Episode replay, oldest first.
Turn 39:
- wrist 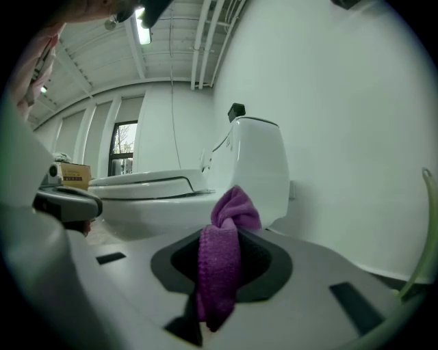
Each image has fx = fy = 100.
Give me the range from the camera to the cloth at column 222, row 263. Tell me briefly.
That's 2.7 inches.
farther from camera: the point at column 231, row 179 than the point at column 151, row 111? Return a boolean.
false
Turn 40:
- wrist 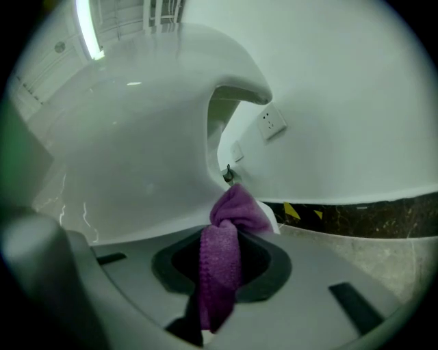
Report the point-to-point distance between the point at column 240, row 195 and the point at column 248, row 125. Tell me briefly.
Approximately 14.1 inches.
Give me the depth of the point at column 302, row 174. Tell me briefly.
About 9.7 inches.
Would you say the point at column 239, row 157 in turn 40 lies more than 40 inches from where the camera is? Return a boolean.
false
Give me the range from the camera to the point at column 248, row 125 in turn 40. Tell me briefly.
Roughly 15.0 inches.
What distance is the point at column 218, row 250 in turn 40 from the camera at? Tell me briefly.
Roughly 2.8 inches from the viewpoint.
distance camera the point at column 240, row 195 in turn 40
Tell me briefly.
4.2 inches.
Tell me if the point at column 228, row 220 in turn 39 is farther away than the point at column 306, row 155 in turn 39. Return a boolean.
false
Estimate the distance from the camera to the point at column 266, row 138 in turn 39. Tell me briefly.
It's roughly 11.0 inches from the lens.
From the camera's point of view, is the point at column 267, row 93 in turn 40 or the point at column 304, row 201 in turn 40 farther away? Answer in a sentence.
The point at column 304, row 201 in turn 40, it's more distant.
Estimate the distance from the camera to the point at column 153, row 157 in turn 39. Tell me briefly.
Close to 65.1 inches.
